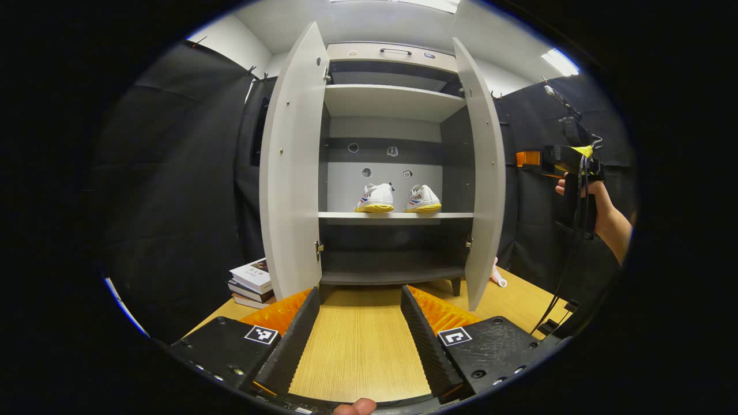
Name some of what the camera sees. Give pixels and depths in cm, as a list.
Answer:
- table [360, 346]: 32.4 cm

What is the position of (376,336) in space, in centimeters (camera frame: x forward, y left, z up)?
(36.0, -2.3, -36.2)

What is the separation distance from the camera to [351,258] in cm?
60.9

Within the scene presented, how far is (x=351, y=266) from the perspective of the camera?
21.86 inches

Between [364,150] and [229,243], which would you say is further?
[229,243]

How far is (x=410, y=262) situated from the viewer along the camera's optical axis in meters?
0.580

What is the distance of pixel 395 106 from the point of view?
49.9 centimetres

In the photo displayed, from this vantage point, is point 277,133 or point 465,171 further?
point 465,171

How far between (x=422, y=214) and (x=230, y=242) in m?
0.918

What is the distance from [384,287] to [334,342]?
12.48 inches

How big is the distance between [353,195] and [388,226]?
188mm

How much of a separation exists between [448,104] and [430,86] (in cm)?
17.1

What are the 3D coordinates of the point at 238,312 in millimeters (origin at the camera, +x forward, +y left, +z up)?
(392, 414, -377)

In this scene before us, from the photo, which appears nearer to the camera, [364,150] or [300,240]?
[300,240]

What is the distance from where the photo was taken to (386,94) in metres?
0.449

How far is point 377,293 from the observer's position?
0.573 meters

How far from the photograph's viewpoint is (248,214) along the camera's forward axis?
0.823 m

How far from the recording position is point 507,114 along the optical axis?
0.775 meters
